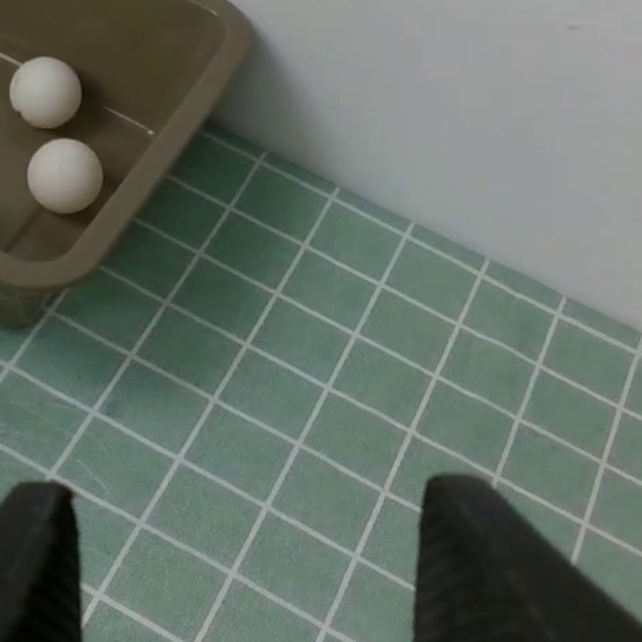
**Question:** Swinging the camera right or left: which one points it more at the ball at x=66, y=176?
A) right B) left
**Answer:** B

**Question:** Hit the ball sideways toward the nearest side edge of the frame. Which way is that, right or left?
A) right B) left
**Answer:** B

